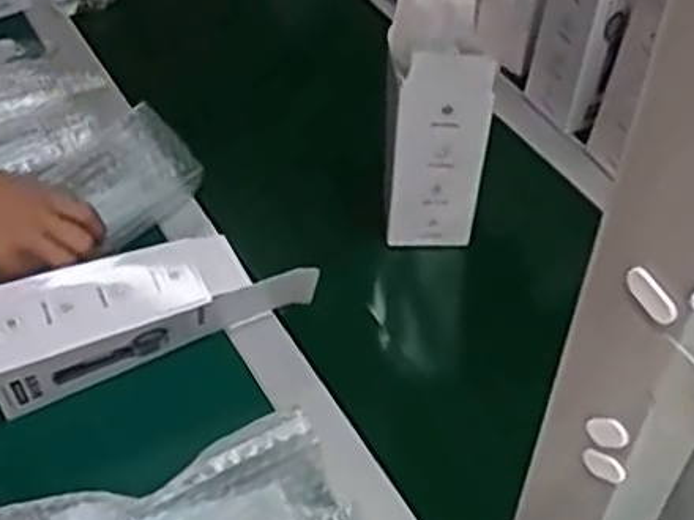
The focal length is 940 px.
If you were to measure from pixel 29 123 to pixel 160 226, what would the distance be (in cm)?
14.1

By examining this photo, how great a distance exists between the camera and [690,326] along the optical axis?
25.5 cm

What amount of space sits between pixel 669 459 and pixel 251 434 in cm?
30.8

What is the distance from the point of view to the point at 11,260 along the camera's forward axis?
0.676 meters

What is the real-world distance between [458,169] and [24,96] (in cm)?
38.2

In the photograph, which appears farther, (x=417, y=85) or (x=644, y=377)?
(x=417, y=85)

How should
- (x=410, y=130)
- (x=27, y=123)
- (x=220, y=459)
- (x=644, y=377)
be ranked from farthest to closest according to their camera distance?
(x=27, y=123) > (x=410, y=130) > (x=220, y=459) > (x=644, y=377)

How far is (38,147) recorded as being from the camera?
78.4 cm

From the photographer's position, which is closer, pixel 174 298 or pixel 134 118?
pixel 174 298

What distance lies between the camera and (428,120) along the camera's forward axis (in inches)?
27.93

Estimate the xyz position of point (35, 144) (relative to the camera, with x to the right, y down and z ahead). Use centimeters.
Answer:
(-26.2, -9.7, 79.0)

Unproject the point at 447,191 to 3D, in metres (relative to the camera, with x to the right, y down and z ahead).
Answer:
(0.081, -0.055, 0.764)

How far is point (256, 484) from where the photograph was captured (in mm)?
569

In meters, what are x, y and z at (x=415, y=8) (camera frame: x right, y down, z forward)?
(0.052, -0.190, 0.718)

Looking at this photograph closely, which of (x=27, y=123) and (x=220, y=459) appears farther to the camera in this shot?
(x=27, y=123)

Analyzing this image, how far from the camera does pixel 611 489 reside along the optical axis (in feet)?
1.046

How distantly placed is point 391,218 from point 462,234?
6.2 centimetres

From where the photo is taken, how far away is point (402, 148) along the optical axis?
28.66 inches

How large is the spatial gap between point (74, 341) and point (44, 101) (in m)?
0.275

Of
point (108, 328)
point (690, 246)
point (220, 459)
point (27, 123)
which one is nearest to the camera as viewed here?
point (690, 246)

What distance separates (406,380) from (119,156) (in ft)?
1.143

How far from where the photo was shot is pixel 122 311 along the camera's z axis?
0.657 metres

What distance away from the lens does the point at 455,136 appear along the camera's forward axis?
721mm
